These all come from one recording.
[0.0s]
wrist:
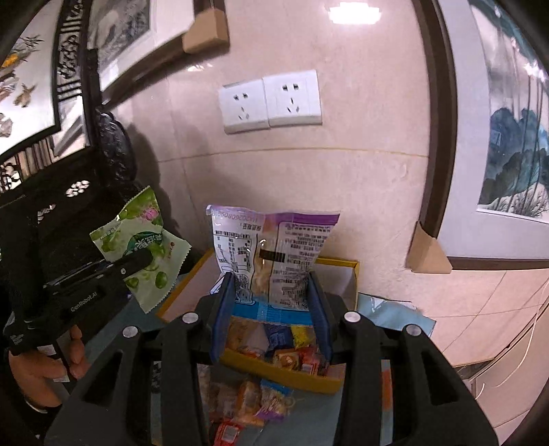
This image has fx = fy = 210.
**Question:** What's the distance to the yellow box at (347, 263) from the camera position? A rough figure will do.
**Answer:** 374 mm.

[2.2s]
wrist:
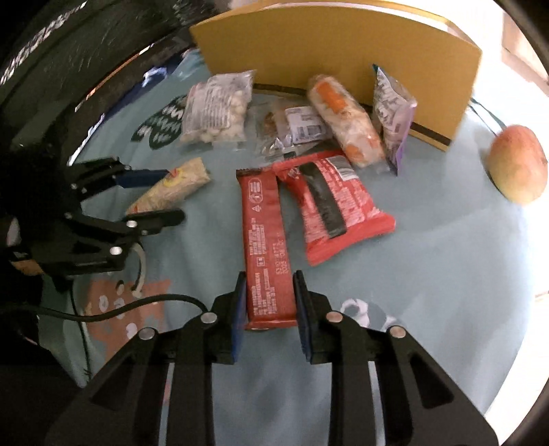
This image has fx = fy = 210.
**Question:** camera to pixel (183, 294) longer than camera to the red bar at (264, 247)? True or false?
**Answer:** True.

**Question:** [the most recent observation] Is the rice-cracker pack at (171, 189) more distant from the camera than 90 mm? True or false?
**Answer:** True.

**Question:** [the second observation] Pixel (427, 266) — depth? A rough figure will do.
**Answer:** 117 mm.

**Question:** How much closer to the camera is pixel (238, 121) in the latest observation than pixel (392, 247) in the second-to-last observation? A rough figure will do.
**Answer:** 159 mm.

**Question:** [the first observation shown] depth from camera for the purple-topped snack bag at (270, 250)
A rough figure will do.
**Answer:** 109 mm.

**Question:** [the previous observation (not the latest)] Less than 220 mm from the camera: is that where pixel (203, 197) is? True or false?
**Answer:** False.

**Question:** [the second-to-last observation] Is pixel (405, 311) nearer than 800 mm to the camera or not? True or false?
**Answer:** True.

